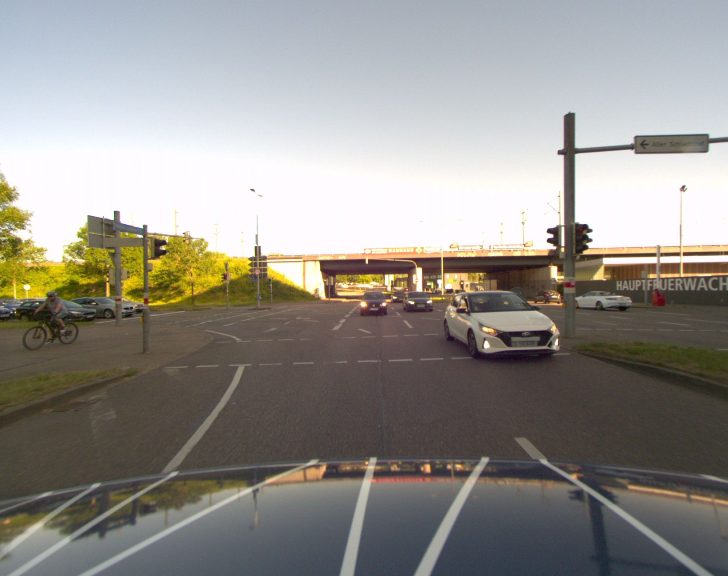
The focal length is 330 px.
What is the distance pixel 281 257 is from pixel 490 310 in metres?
47.8

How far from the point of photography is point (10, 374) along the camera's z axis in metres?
7.35

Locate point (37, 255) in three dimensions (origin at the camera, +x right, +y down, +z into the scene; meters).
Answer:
(-51.14, -5.12, 53.64)

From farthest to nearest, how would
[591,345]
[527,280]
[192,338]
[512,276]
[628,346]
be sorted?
[512,276], [527,280], [192,338], [591,345], [628,346]

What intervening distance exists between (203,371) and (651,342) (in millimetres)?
11344

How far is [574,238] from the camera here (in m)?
8.69

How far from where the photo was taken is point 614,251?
1803 inches

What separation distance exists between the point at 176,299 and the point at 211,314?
23.8 m

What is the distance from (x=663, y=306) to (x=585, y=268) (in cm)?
1792

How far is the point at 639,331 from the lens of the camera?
35.7ft

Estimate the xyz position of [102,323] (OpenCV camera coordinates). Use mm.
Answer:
(-16178, 2190, 21043)

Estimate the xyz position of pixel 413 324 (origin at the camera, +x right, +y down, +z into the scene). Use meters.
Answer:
(2.24, 1.65, 14.84)

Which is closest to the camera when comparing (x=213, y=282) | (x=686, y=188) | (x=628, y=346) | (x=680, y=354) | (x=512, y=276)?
(x=680, y=354)

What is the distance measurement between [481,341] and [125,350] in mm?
10384

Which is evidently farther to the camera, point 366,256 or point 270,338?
point 366,256

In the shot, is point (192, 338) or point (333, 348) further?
point (192, 338)

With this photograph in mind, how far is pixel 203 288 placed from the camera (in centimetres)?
4716

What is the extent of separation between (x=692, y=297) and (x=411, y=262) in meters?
32.7

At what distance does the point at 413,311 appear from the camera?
23.4m

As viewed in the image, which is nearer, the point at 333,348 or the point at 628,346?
the point at 628,346

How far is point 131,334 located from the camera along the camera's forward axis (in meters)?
14.9

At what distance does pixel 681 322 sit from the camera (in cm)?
1422

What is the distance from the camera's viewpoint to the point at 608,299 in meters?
22.6
